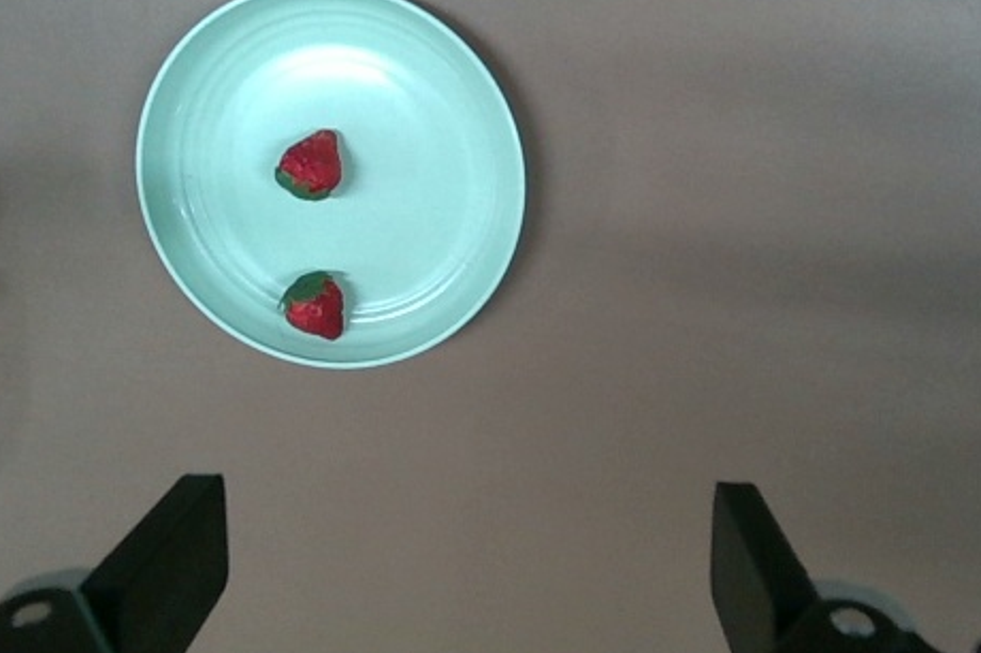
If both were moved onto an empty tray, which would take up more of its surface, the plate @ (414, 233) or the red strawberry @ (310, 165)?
the plate
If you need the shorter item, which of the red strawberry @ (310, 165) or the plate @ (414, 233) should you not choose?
the plate
